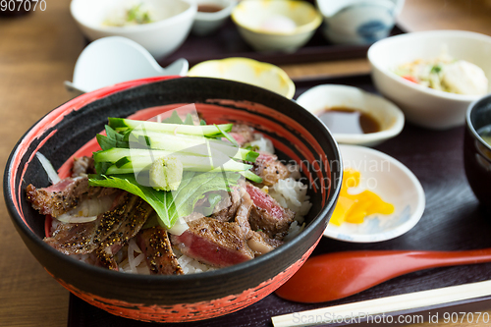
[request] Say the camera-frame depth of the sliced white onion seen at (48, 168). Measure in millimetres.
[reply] 275 millimetres.
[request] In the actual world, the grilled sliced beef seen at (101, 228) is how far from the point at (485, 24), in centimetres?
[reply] 53.7 centimetres.
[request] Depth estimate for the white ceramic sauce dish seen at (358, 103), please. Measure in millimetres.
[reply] 410 millimetres.
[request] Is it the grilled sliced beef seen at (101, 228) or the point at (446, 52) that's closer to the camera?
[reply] The grilled sliced beef seen at (101, 228).
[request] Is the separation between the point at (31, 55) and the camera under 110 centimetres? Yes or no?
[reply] Yes.
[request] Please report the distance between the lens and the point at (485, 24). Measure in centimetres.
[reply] 58.3 centimetres.
